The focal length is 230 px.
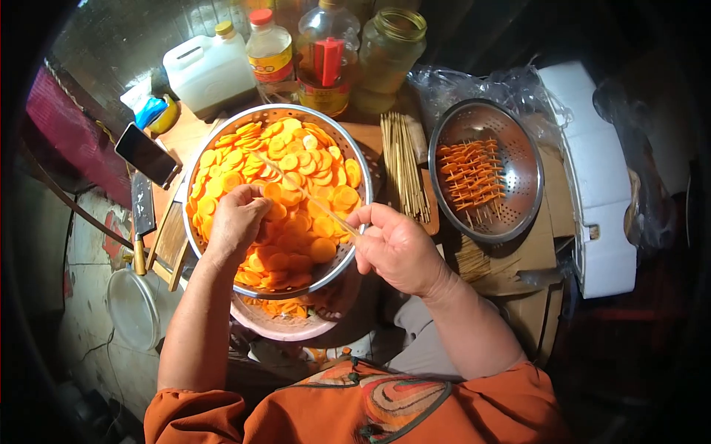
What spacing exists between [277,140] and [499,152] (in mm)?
611

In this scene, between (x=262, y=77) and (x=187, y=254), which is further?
(x=187, y=254)

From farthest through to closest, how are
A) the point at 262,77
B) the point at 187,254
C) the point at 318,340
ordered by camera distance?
the point at 318,340
the point at 187,254
the point at 262,77

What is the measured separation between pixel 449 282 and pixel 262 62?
39.6 centimetres

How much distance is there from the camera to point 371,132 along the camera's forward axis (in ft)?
1.635

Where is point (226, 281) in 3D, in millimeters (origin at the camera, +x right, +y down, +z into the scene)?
(-158, 82, 234)

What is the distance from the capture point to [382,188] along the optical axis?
465 millimetres

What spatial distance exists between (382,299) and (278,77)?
66.5cm

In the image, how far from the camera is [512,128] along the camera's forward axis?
0.510 m

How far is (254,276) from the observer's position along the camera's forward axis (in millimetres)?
350

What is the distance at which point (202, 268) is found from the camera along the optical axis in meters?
0.214

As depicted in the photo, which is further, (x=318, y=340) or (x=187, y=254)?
(x=318, y=340)

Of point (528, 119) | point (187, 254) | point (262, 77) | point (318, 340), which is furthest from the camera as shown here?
point (318, 340)

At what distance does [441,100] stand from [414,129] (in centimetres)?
17.2

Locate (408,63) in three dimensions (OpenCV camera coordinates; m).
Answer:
(0.089, -0.266, 0.333)

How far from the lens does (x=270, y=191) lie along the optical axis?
12.72 inches

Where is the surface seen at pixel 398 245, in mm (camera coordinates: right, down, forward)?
(39, 32, 221)

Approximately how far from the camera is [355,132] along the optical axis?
0.488 m

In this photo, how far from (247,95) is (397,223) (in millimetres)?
440

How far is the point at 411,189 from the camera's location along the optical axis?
0.475 m

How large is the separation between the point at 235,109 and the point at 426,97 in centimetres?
49.5

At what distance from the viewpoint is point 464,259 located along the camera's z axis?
662 mm
